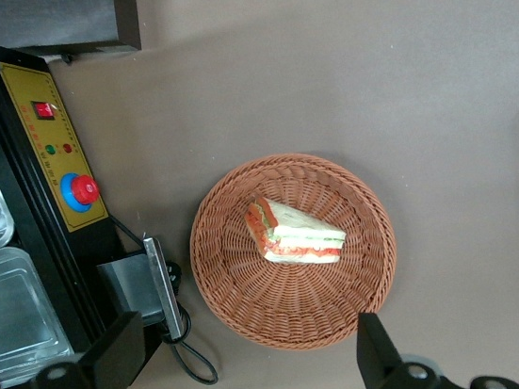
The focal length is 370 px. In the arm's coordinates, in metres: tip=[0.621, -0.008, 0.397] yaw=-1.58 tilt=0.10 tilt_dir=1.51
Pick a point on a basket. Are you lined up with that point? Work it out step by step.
Basket: pixel (291, 306)
Spot straight below the gripper: (297, 194)
Error right in the picture ≈ -0.010 m
Error up in the picture ≈ -0.178 m
Picture right, in the arm's axes = (cos(yaw), sin(yaw)) = (cos(-1.58), sin(-1.58)) = (-0.009, -1.000)
Picture up, in the arm's axes = (-sin(yaw), cos(yaw)) = (1.000, -0.009)
Move = error right · picture right + error up · picture up = -0.010 · (-0.009, -1.000) + (-0.178) · (1.000, -0.009) = (-0.178, 0.012) m
Goal = tip + move = (0.621, -0.008) + (-0.178, 0.012) = (0.443, 0.004) m
Distance to move = √((-0.178)² + 0.012²) = 0.178 m
Lined up (within 0.02 m)? 0.178 ≥ 0.02, so no
